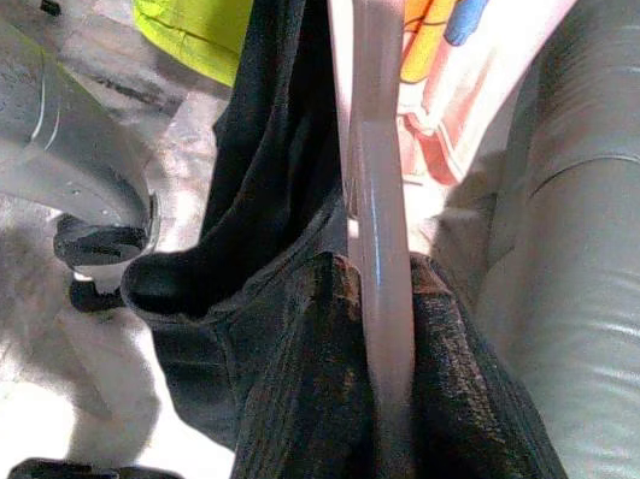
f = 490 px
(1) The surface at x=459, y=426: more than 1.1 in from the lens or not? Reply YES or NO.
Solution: YES
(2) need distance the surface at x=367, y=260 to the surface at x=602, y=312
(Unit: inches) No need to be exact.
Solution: Roughly 19 in.
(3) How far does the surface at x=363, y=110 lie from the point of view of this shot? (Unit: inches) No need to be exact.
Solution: 3 in or so.
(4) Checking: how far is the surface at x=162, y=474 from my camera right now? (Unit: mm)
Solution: Somewhere near 643 mm.
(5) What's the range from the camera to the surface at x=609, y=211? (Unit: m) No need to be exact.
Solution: About 0.52 m from the camera.
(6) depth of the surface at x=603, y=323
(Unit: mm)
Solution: Looks like 452 mm.
